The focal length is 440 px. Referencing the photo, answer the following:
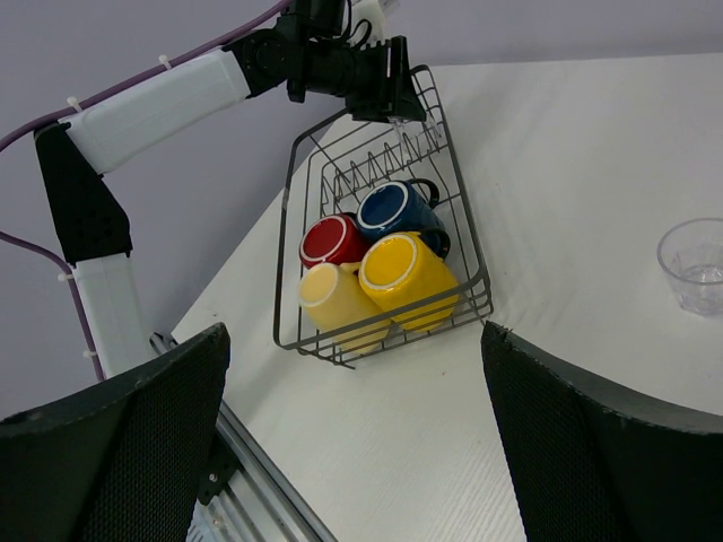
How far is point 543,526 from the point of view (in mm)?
100

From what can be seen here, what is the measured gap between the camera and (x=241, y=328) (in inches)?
28.89

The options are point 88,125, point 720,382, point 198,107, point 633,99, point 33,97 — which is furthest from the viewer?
point 33,97

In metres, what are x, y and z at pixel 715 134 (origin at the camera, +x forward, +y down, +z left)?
(0.463, -0.145, -0.378)

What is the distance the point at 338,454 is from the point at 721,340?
0.39 metres

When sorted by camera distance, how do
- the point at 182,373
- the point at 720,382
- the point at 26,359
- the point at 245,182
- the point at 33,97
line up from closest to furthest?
the point at 182,373 → the point at 720,382 → the point at 33,97 → the point at 26,359 → the point at 245,182

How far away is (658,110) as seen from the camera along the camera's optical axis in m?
0.52

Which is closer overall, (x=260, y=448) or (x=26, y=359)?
(x=260, y=448)

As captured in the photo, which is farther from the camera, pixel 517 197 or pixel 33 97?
pixel 33 97

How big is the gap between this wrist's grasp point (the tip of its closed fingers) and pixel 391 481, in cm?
36.6

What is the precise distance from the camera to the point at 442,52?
2.679 feet

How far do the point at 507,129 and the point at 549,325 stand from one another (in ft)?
1.06

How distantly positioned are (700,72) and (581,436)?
62.1cm

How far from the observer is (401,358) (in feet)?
1.74

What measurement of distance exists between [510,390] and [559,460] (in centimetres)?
3.0

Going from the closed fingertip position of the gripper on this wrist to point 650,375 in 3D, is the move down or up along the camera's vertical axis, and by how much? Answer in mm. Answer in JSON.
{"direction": "down", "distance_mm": 70}

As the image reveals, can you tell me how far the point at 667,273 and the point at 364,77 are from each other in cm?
39.3

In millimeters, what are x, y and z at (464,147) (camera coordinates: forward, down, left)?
(668, -189, -160)

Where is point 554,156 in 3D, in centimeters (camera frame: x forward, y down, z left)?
(56.5, -14.9, -25.1)

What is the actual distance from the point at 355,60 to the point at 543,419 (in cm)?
51.9

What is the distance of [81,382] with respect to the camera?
81.8cm

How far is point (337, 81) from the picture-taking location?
1.724 feet

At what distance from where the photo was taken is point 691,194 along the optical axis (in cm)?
44.3

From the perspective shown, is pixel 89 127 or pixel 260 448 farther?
pixel 260 448

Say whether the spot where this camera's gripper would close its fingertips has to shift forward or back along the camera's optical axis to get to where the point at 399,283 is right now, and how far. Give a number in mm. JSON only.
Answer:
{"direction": "forward", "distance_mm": 300}

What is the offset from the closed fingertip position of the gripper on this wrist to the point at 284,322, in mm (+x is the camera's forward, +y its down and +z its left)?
(528, 57, 113)

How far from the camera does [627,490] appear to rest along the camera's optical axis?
0.07m
